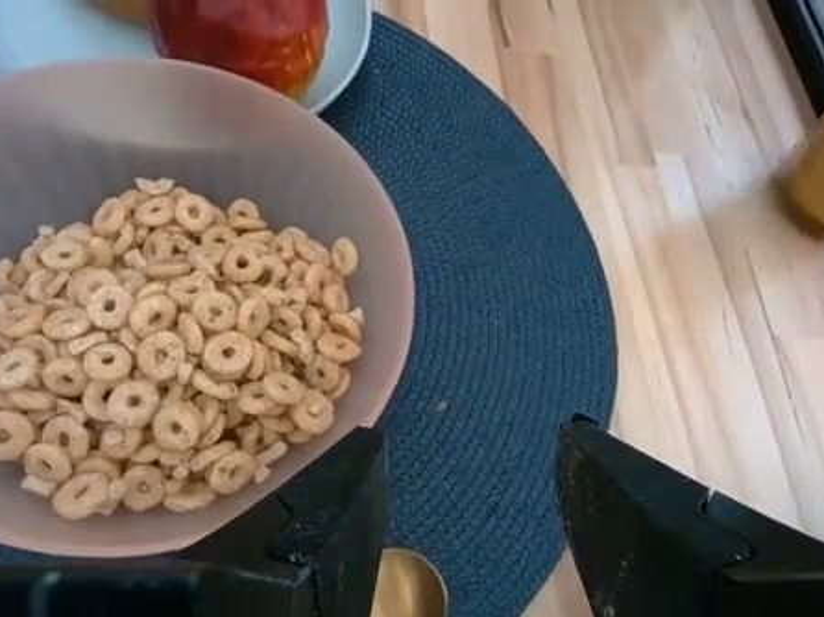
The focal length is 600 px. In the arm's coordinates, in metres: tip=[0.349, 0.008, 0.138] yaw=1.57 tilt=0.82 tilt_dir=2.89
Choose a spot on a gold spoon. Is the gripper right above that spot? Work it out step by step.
Gold spoon: at (409, 612)
Spot straight below the gripper: (354, 530)
Gap right in the image ≈ 0.021 m
Gap up in the image ≈ -0.030 m
Image right, in the arm's axes = (cos(yaw), sin(yaw)) = (cos(1.57), sin(1.57)) = (0.001, 1.000)
Image up, in the arm's axes = (-sin(yaw), cos(yaw)) = (-1.000, 0.001)
Move = gap right × image right + gap up × image up = 0.021 × (0.001, 1.000) + (-0.030) × (-1.000, 0.001) = (0.030, 0.021) m
New position = tip + move = (0.349, 0.008) + (0.030, 0.021) = (0.379, 0.029) m
Length of the move = √(0.030² + 0.021²) = 0.037 m
Lined up (within 0.02 m)? 0.037 ≥ 0.02, so no
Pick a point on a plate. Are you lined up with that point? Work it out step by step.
Plate: at (10, 36)
Spot straight below the gripper: (354, 530)
Gap right in the image ≈ -0.172 m
Gap up in the image ≈ 0.207 m
Image right, in the arm's axes = (cos(yaw), sin(yaw)) = (cos(1.57), sin(1.57)) = (0.001, 1.000)
Image up, in the arm's axes = (-sin(yaw), cos(yaw)) = (-1.000, 0.001)
Move = gap right × image right + gap up × image up = -0.172 × (0.001, 1.000) + 0.207 × (-1.000, 0.001) = (-0.207, -0.172) m
New position = tip + move = (0.349, 0.008) + (-0.207, -0.172) = (0.142, -0.164) m
Length of the move = √((-0.207)² + (-0.172)²) = 0.269 m
Lined up (within 0.02 m)? 0.269 ≥ 0.02, so no
